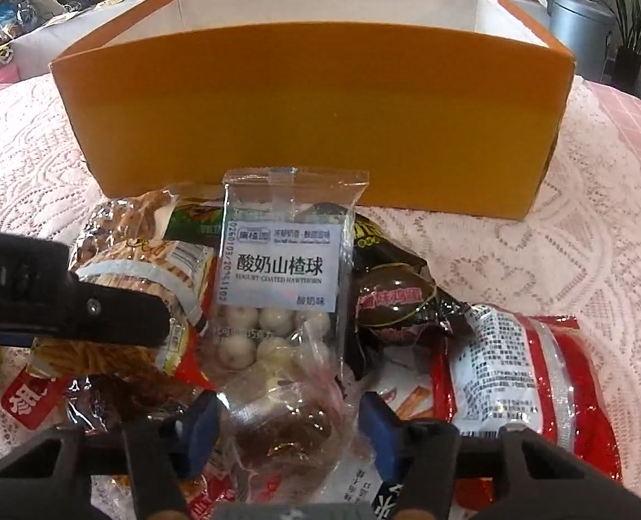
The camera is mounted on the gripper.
what depth is the brown snack at (285, 422) at
Give it in inches. Leave out the unit.
Answer:
5.5
Depth estimate for the large red bag at (518, 383), please. Give it in inches. Leave out the unit.
Answer:
5.6
Let me know how far beyond the point at (394, 371) the point at (325, 6) sits along the viewing direction. Give it in inches. Leave out the unit.
Answer:
6.7
Now determine: the point at (525, 161) or the dark wrapped egg packet at (400, 305), which is farther from the camera?
Answer:
point at (525, 161)
Please tell me the depth of the point at (496, 9) as seen from the camera. Give it in inches. Leave out the unit.
Answer:
10.9
How long would a straight line from the large red bag at (518, 383) to the dark wrapped egg packet at (400, 305) be (inches)? Leave out the unit.
Answer:
2.3
how far the brown snack at (285, 422) from the point at (394, 371)
Give it in inches. Leave out the unit.
Answer:
2.3
